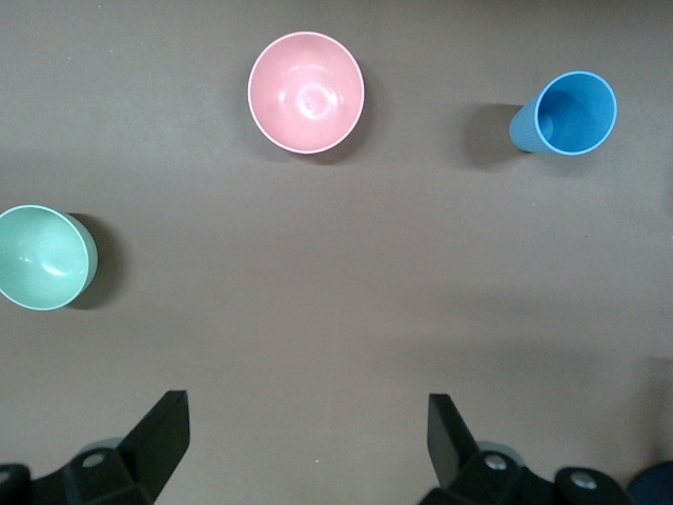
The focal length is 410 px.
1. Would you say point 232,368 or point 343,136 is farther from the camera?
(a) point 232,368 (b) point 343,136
a
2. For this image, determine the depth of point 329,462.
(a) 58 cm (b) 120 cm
a
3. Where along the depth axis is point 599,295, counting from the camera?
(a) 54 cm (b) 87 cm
a
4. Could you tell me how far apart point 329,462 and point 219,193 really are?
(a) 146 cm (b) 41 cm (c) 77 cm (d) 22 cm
b
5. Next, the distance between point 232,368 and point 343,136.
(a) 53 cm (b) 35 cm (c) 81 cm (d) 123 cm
b
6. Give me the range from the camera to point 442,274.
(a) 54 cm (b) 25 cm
a
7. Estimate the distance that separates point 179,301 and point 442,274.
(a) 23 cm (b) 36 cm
b
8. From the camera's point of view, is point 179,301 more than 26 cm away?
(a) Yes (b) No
a
